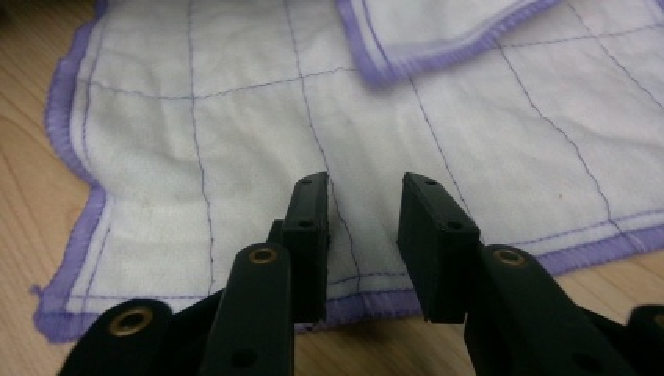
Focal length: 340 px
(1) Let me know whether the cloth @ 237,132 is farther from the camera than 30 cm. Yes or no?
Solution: No
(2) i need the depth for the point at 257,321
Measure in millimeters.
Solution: Approximately 53 mm
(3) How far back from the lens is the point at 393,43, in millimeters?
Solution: Approximately 150 mm
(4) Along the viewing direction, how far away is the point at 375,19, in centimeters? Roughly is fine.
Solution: Approximately 16 cm
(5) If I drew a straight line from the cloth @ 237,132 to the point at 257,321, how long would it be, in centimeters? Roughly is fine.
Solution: Approximately 9 cm
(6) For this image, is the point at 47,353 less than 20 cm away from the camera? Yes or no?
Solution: Yes
